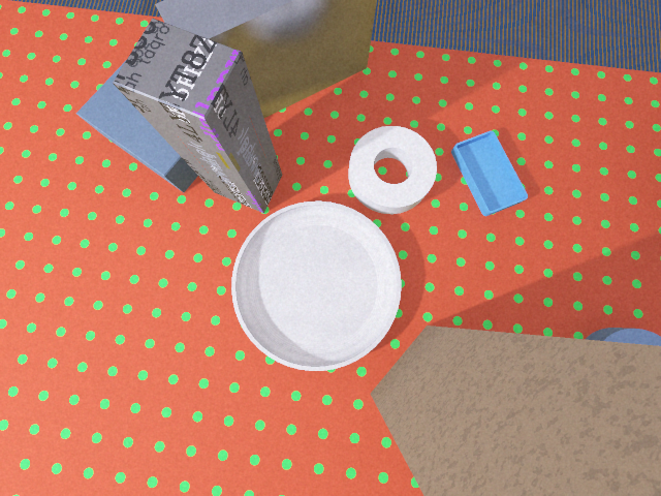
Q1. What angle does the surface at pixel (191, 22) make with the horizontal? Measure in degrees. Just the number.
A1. 0

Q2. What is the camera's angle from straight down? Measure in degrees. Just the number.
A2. 11

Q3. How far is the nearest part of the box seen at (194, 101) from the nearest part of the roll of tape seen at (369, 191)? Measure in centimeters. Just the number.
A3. 5.7

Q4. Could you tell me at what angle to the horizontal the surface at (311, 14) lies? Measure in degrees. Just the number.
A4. 90

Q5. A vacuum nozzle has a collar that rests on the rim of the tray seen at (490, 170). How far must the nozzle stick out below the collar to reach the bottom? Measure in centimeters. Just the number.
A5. 0.8

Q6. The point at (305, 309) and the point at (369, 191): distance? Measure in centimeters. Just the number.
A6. 10.7

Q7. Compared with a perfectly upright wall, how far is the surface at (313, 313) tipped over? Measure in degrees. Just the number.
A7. 90

